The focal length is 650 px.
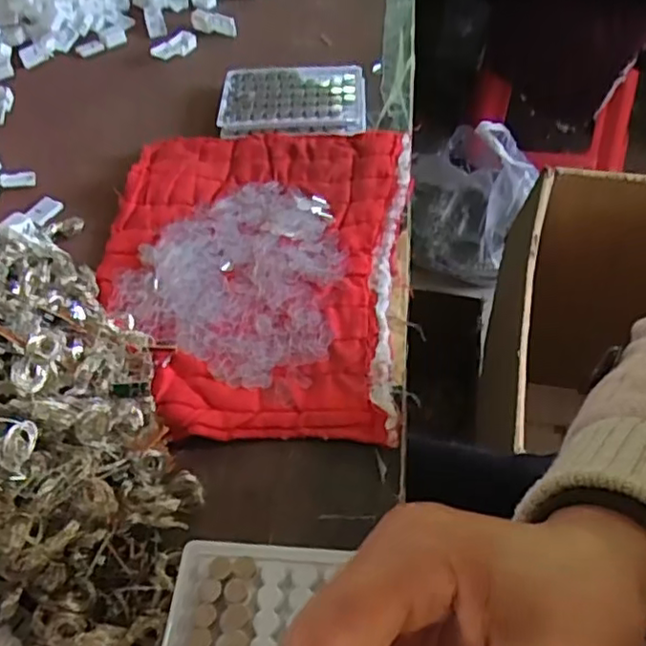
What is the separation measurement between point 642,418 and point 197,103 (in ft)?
1.72

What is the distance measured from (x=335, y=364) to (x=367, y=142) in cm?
23.4

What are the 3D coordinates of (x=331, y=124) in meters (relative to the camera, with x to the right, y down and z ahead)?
(0.007, -0.175, 0.575)

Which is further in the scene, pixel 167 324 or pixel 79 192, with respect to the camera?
pixel 79 192

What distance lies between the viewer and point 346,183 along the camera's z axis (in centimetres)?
53.2

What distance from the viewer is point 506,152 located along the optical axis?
126.1 cm

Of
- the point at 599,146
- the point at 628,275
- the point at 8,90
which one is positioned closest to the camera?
the point at 8,90

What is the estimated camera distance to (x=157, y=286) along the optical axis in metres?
0.46

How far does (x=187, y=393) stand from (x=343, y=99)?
334mm

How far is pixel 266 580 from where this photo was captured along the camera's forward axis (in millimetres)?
321

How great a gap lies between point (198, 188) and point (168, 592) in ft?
1.06

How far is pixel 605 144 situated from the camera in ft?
4.58

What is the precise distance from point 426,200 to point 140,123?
0.90 meters

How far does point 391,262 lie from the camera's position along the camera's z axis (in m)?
0.48

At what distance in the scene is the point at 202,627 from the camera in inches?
11.92

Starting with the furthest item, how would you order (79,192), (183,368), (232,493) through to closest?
(79,192)
(183,368)
(232,493)

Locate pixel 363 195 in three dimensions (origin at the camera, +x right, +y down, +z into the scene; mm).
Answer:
(32, -102, 521)

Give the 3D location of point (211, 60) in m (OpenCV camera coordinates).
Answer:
(-0.122, -0.288, 0.714)

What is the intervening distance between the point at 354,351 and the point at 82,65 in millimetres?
497

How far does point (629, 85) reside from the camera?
1.27 m

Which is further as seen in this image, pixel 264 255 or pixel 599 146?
pixel 599 146

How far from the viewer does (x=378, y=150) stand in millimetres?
550

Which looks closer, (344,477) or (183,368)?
(344,477)
